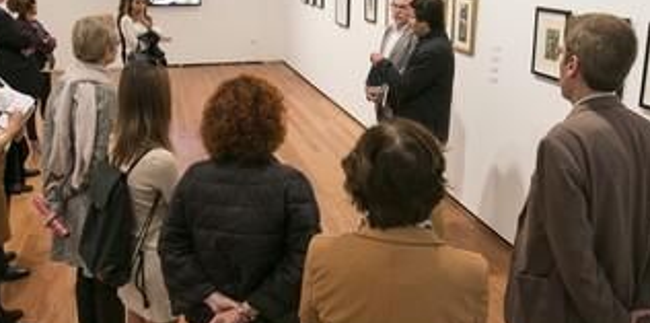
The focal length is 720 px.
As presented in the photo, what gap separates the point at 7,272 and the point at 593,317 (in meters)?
3.76

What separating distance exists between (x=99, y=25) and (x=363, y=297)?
1992 millimetres

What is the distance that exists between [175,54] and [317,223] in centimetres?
1222

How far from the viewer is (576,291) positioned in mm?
1947

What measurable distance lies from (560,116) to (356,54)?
5.03 metres

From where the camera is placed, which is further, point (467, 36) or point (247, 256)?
point (467, 36)

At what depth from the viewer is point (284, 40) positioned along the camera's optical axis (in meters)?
14.3

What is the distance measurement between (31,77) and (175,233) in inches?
173

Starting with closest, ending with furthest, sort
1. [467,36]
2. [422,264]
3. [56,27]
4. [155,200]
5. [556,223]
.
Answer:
[422,264] → [556,223] → [155,200] → [467,36] → [56,27]

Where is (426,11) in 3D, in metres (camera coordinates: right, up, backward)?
(0.61, 0.90, -4.48)

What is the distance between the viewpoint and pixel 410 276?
4.99ft

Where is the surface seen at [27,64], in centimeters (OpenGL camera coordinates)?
(-241, 78, -591)

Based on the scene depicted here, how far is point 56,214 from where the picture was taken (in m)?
3.09

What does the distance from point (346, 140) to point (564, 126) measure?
639 centimetres

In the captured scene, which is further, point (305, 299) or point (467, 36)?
point (467, 36)

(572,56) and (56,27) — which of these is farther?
(56,27)

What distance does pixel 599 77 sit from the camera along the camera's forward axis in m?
1.98

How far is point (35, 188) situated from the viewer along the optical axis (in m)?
6.33

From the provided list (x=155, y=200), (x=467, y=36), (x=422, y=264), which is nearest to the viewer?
(x=422, y=264)

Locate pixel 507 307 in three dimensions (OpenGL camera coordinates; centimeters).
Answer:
(55, -44, -216)

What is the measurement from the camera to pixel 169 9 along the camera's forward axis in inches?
533

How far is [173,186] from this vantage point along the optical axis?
2.49m

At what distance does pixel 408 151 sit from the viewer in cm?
154
